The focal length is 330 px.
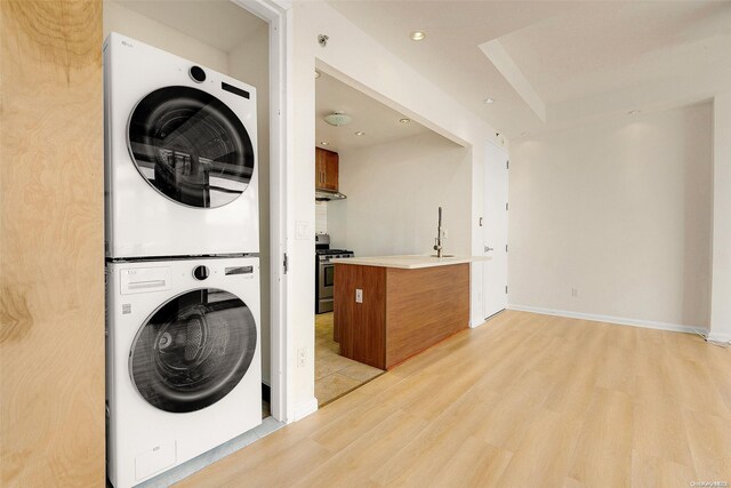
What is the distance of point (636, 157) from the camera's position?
13.4 feet

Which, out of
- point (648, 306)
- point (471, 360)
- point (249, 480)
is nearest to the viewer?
point (249, 480)

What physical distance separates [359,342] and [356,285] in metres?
0.50

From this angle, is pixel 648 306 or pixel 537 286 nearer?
pixel 648 306

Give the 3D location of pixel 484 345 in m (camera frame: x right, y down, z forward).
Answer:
(1.20, 1.02, 3.30)

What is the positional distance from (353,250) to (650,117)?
4197 mm

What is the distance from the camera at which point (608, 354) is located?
3.06m

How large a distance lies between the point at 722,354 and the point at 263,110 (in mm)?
4504

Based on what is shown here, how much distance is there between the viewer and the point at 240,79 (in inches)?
90.4

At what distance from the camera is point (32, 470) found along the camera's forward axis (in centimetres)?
108

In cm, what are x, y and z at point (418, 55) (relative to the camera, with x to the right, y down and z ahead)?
(43, -152, 266)

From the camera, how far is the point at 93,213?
120cm

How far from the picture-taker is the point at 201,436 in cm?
154

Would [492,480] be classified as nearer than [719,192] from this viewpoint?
Yes

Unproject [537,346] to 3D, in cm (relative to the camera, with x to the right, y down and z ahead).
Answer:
(172, 103, 329)

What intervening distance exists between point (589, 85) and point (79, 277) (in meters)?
4.81

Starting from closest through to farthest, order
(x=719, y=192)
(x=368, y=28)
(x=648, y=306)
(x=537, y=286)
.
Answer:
(x=368, y=28) → (x=719, y=192) → (x=648, y=306) → (x=537, y=286)

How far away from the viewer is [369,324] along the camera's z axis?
281 centimetres

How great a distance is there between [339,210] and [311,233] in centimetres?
344

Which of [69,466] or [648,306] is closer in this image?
[69,466]

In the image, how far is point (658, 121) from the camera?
3.94m

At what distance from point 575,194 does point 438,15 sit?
3.44 meters

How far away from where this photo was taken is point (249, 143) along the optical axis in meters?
1.71
